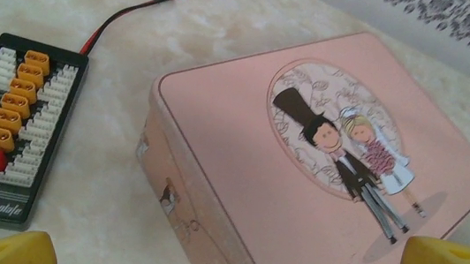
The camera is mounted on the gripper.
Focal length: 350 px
- For the black connector board @ <6, 127> to come early in a sideways sweep across the picture, which side should the sweep start on, right or left?
- left
- Where should a highlight box go to cover the black connector board @ <6, 127>, left or right?
- left
